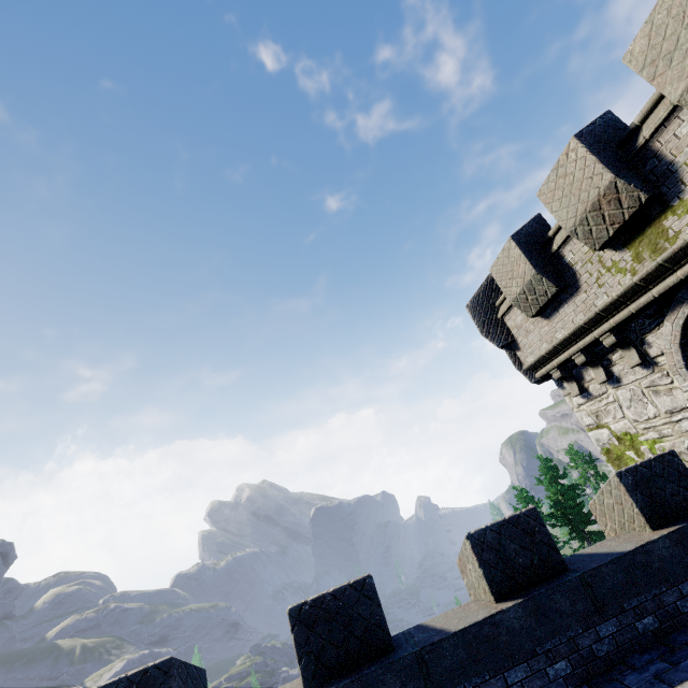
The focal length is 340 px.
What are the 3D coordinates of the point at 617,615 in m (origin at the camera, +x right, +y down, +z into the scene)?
(3.95, 3.92, 4.96)

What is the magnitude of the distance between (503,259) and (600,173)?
314 centimetres

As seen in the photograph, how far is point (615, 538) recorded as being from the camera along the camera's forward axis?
240 inches

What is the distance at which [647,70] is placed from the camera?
5.06m

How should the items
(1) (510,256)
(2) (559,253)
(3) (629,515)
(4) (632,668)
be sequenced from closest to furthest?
1. (4) (632,668)
2. (3) (629,515)
3. (2) (559,253)
4. (1) (510,256)

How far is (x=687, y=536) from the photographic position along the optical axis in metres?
5.44

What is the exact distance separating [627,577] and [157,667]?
6.92 meters

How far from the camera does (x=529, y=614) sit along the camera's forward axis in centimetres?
493

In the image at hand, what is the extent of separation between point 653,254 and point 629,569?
5233mm

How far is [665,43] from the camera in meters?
4.79

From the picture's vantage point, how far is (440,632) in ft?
16.3

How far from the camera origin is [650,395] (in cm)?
736

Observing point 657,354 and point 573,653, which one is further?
point 657,354

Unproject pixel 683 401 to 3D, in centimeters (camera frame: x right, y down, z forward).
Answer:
(668, 113, 678)

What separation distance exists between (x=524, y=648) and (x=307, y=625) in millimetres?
3029

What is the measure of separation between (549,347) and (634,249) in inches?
127

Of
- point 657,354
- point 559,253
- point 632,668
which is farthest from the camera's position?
point 559,253

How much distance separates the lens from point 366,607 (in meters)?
5.14

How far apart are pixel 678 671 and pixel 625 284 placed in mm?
5914

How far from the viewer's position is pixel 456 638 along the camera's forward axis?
4.79 meters

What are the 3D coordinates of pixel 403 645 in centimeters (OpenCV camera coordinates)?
(87, 438, 499)

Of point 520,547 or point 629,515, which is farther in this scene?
point 629,515

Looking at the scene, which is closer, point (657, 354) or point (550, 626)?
point (550, 626)
